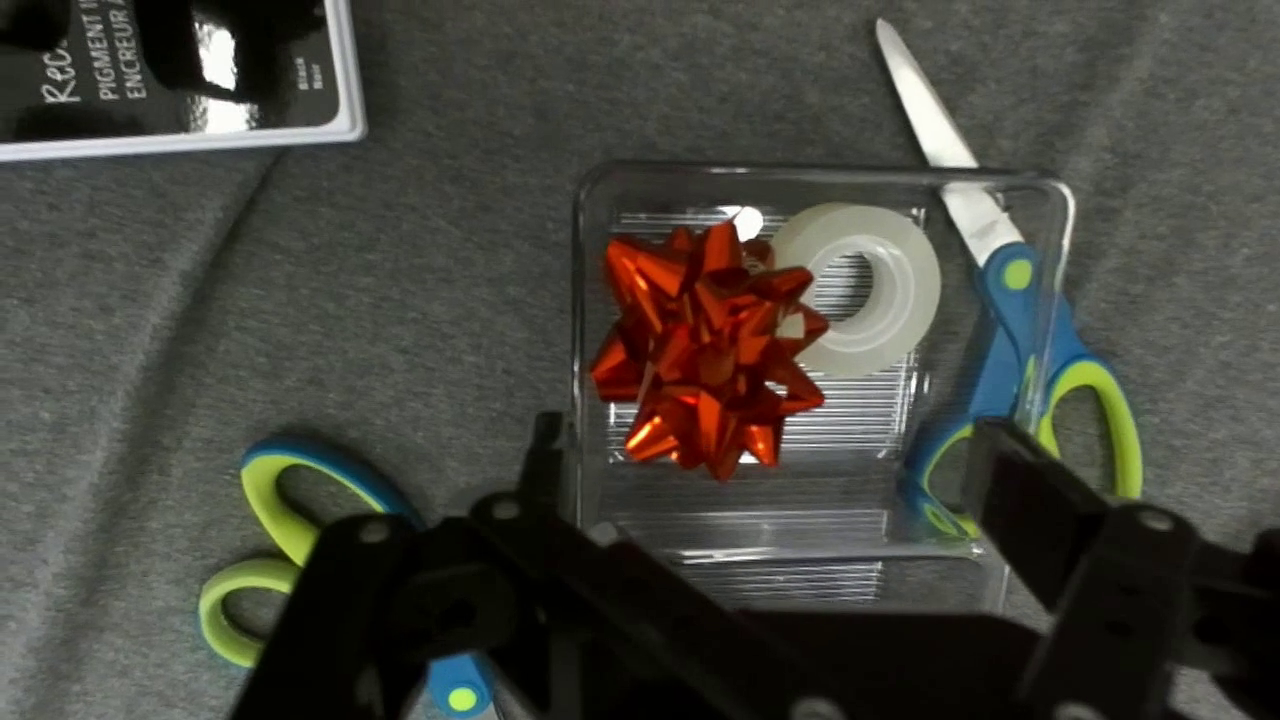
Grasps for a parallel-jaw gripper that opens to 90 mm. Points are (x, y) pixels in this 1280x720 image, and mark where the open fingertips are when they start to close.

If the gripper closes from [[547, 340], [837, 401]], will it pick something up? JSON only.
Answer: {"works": true}

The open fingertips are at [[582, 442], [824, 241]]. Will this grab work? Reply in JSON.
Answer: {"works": true}

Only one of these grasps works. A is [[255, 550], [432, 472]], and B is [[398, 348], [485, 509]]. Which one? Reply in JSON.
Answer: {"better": "A", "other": "misses"}

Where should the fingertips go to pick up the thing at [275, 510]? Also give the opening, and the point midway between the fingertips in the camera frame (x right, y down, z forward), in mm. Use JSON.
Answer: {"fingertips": [[256, 531], [384, 444]], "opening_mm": 53, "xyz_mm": [-106, 41, 243]}

